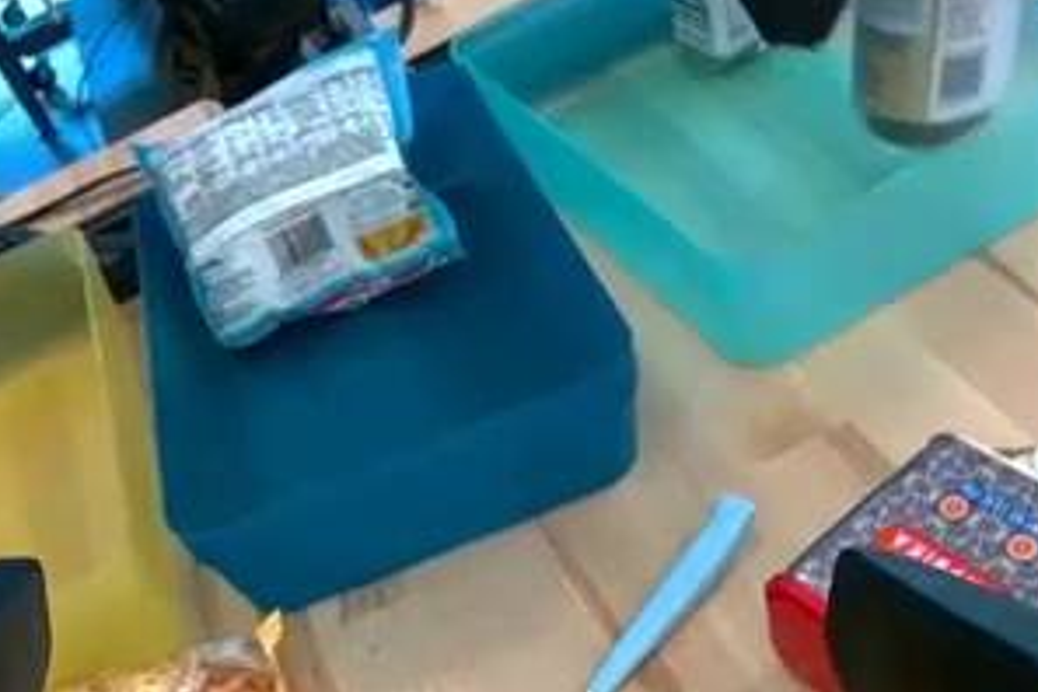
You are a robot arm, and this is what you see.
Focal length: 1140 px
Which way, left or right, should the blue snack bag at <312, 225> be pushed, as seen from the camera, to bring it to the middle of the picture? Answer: right
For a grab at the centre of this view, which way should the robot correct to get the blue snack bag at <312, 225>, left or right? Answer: left
